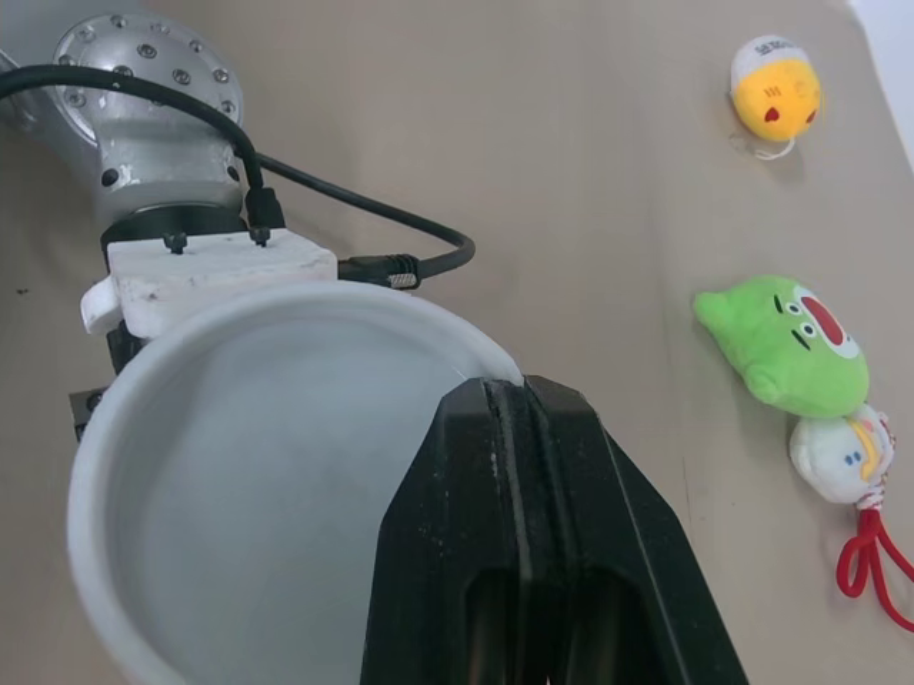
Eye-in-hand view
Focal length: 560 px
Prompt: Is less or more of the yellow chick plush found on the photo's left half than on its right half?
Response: Less

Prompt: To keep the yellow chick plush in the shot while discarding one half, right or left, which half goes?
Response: Left

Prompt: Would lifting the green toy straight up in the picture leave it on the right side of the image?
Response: Yes

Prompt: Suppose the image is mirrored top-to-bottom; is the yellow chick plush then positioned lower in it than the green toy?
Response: Yes

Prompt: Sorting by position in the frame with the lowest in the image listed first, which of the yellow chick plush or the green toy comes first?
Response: The green toy

